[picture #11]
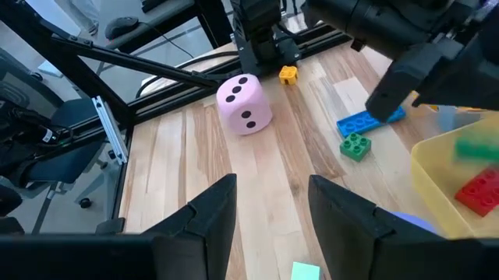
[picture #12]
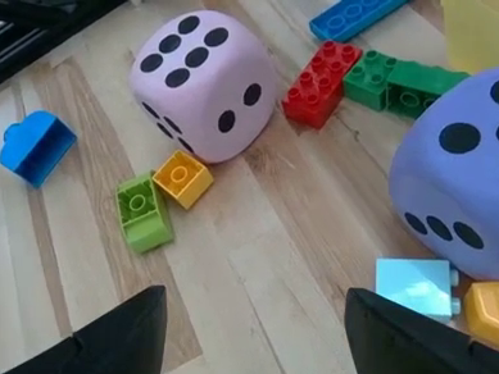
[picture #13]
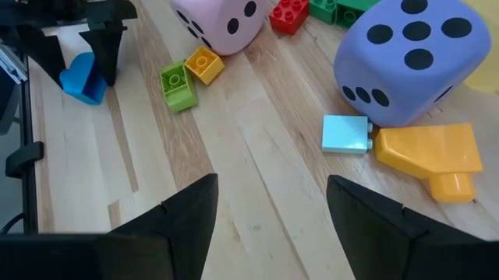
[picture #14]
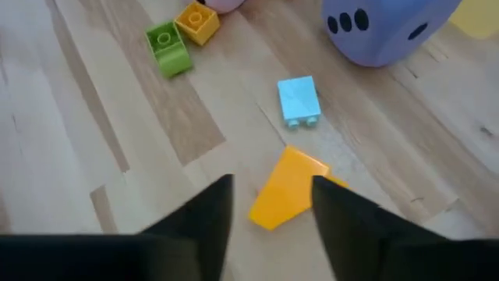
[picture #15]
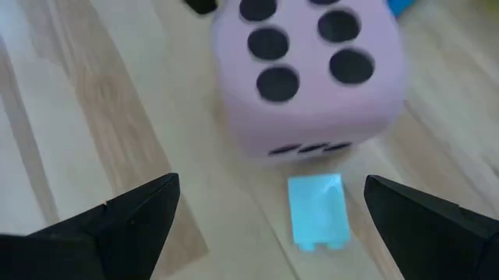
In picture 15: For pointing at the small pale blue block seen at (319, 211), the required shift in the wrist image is down.
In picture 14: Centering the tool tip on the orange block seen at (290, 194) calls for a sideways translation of two centimetres right.
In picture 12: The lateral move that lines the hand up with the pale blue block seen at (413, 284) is ten centimetres right.
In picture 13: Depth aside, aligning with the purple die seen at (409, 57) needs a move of ten centimetres right and five centimetres up.
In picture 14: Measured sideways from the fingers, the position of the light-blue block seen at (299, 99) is three centimetres right.
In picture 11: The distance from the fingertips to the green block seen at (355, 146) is twenty-nine centimetres.
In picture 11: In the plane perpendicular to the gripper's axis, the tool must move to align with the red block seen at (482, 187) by twenty-five centimetres right and nine centimetres down.
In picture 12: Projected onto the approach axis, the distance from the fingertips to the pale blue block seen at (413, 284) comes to eleven centimetres.
